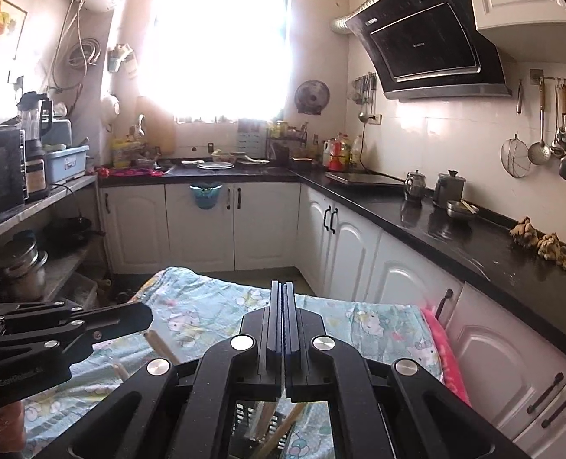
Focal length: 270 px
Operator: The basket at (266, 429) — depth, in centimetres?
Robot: 25.9
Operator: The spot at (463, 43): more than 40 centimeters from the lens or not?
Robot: Yes.
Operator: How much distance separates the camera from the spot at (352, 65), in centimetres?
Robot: 187.2
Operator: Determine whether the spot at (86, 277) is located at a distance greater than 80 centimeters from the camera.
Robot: Yes.
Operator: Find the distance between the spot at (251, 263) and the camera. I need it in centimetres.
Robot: 172.9
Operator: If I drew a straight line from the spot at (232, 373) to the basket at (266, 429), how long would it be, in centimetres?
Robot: 28.1
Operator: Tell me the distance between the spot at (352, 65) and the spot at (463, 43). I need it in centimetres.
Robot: 133.3
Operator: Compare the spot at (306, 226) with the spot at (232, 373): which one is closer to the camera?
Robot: spot at (232, 373)
